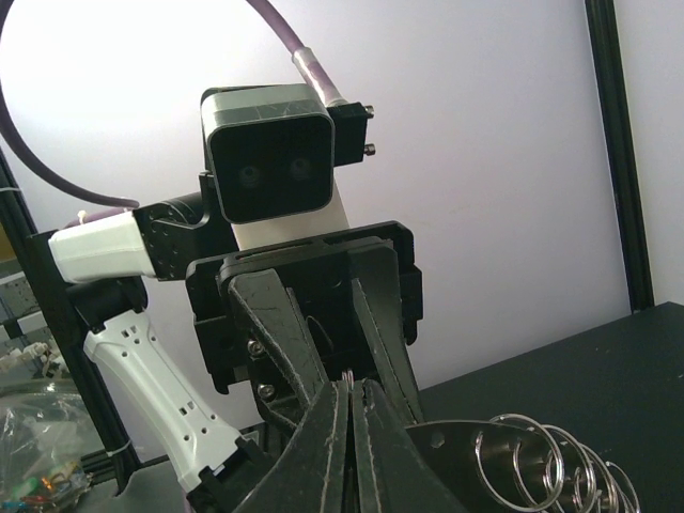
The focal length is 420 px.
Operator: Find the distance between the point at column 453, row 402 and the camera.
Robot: Approximately 26.5 inches.
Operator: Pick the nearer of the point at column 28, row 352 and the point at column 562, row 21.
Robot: The point at column 562, row 21.
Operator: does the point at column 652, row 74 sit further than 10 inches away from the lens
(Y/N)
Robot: Y.
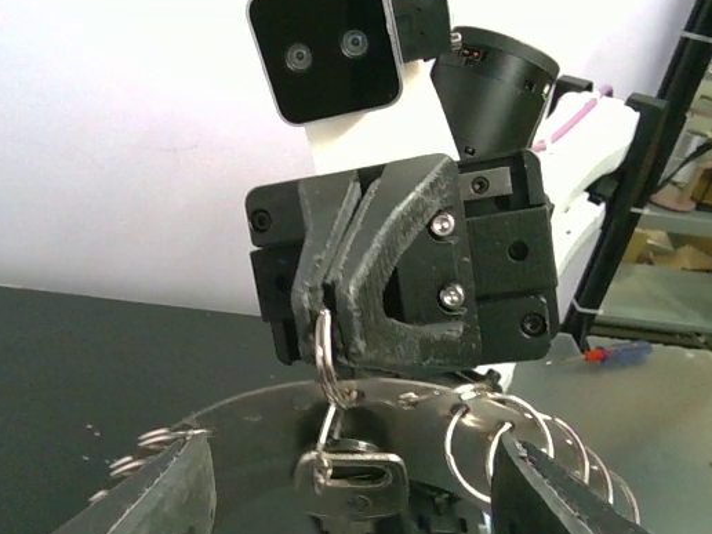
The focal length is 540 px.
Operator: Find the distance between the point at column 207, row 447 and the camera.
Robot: Approximately 3.6 inches.
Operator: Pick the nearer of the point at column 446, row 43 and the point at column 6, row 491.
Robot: The point at column 446, row 43.
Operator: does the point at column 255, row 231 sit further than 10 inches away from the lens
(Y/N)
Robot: N.
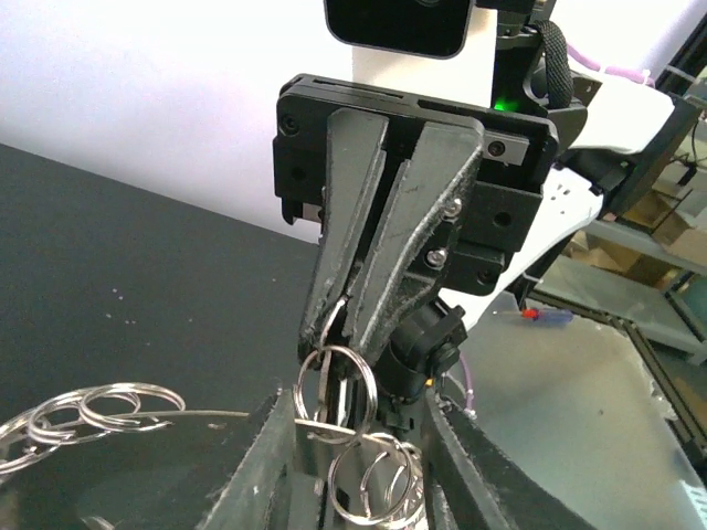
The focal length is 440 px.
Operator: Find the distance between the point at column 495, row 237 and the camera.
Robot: Approximately 6.6 inches.
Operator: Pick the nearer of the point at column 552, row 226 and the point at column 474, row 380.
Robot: The point at column 552, row 226.
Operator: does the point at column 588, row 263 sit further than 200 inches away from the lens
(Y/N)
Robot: N.
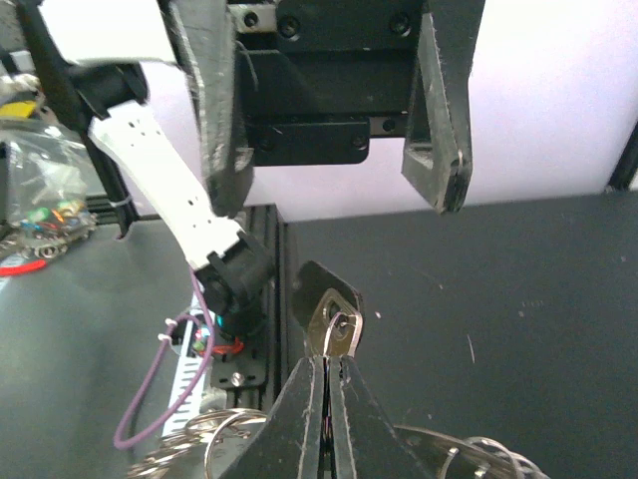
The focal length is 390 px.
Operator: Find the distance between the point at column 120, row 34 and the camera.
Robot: Approximately 12.3 inches.
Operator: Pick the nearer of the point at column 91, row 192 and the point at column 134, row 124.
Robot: The point at column 134, row 124.
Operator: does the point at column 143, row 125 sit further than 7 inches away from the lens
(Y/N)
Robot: Y.
